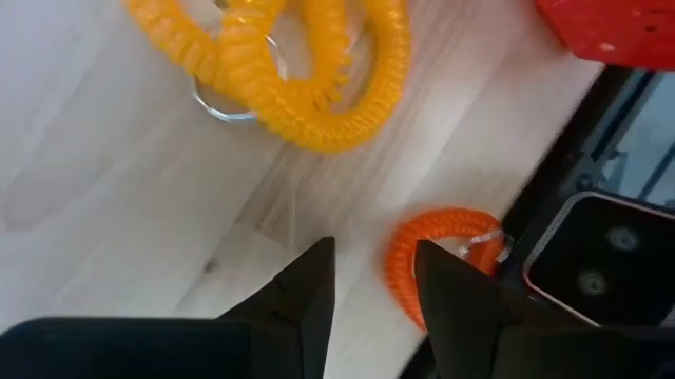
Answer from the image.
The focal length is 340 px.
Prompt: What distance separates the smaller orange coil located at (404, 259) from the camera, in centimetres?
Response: The depth is 12.3 centimetres.

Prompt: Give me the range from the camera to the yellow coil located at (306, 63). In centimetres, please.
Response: Depth: 10.1 centimetres.

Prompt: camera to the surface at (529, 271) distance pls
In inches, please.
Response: Its depth is about 5.4 inches.

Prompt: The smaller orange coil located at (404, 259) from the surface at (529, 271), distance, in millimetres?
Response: The distance is about 55 millimetres.

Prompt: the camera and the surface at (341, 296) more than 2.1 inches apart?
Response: yep

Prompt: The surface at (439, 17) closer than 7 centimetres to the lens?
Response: nope

